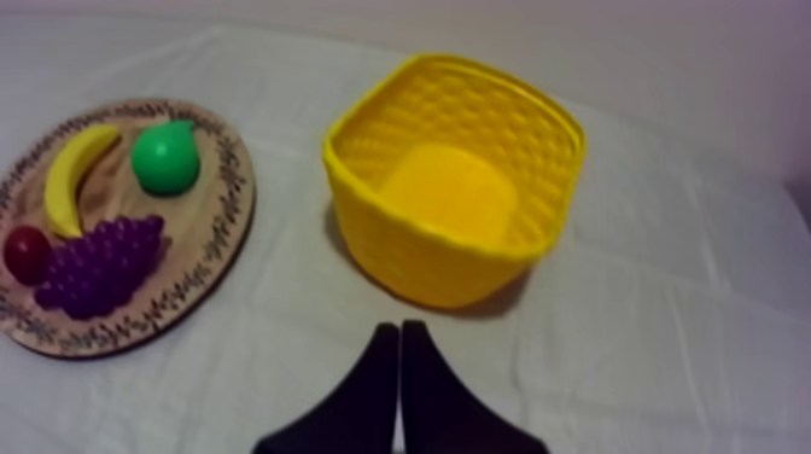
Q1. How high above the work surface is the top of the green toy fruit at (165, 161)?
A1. 2.1 in

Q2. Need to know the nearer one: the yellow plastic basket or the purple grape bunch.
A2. The purple grape bunch

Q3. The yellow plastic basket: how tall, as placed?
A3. 4.2 in

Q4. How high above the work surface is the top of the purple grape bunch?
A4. 2.0 in

